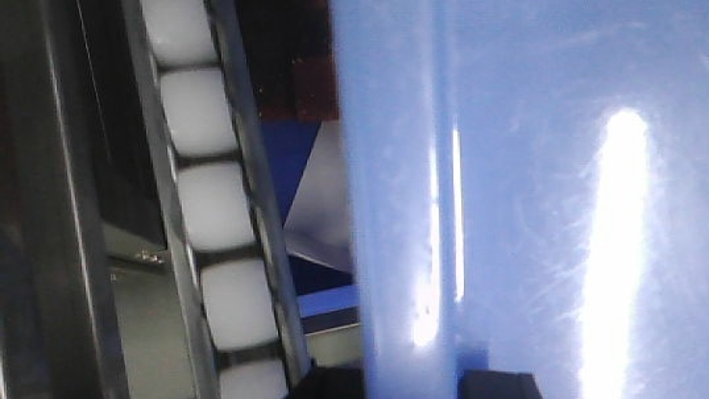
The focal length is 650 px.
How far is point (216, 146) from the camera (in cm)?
22.6
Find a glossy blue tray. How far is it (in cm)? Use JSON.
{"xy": [658, 253], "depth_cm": 14.4}
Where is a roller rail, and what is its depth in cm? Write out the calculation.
Position in the image: (216, 213)
Edge pixels: (165, 217), (273, 195)
Size in the image = √((273 - 165)² + (217 - 195)²) = 110 px
Actual size ≈ 3.6 cm
Depth = focal length · actual size / size in the image = 650 · 3.6 / 110 = 21.3 cm
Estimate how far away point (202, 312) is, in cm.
22.1
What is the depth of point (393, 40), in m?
0.079
